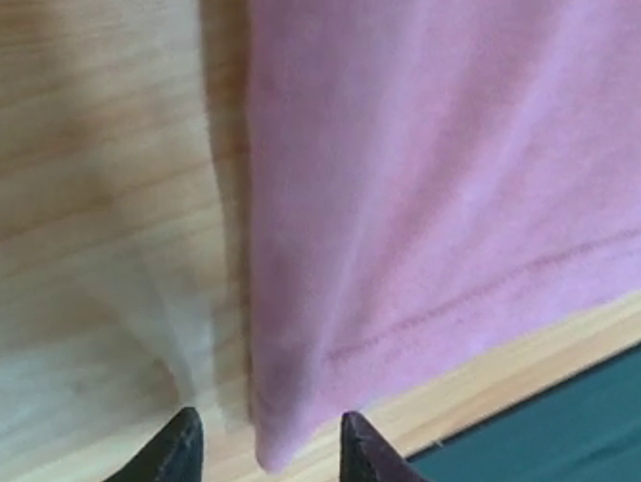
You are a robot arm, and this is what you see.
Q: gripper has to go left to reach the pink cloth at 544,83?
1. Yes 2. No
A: 2. No
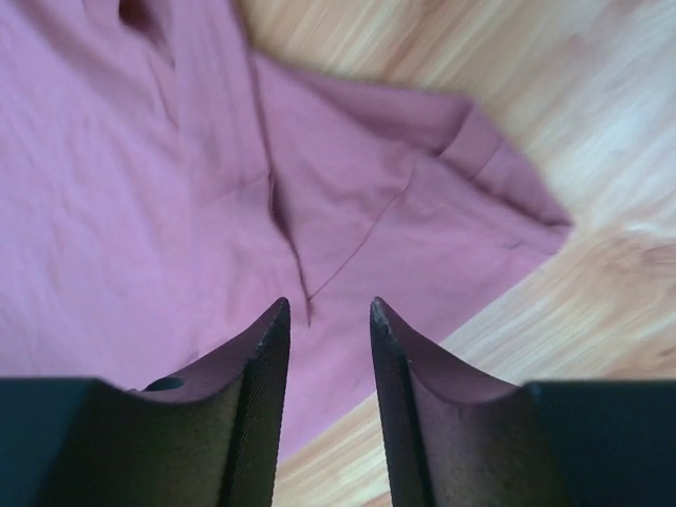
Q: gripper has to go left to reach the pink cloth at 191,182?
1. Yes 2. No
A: 1. Yes
